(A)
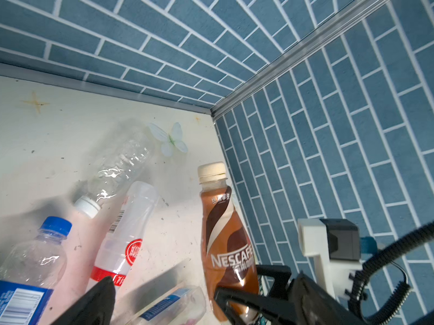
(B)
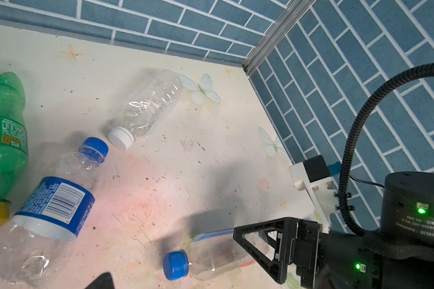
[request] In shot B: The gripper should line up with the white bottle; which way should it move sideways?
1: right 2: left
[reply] 2
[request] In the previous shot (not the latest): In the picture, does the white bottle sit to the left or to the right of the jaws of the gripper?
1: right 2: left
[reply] 2
